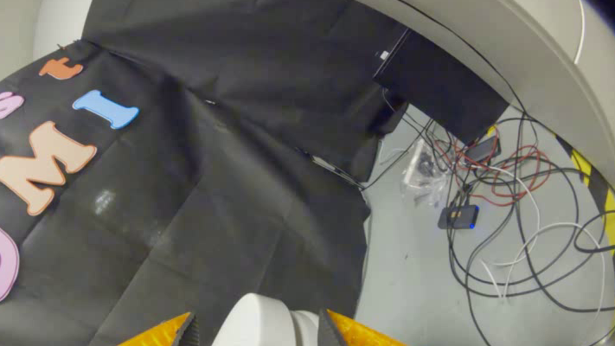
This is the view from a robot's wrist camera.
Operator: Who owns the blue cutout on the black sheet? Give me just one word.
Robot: Unknown
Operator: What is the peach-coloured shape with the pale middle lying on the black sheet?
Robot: A letter M
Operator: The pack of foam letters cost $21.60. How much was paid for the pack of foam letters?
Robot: The pack of foam letters cost $21.60.
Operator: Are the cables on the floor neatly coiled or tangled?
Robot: The cables are lying in a loose tangle.
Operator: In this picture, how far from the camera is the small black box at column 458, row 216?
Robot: around 59.3 centimetres
